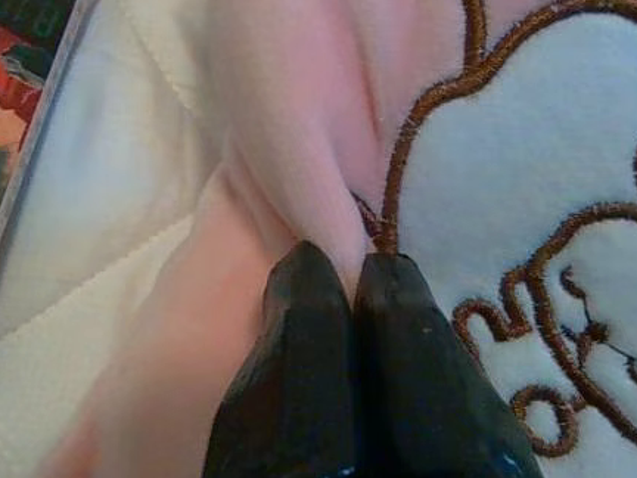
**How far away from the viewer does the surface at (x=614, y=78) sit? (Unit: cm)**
9.4 centimetres.

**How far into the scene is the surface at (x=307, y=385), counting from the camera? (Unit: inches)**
2.5 inches.

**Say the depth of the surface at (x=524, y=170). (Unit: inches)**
3.9 inches.

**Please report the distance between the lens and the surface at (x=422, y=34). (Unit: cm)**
9.9 centimetres.

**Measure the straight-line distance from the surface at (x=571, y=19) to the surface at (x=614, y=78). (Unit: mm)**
11 millimetres.

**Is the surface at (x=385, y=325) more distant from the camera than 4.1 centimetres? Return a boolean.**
True

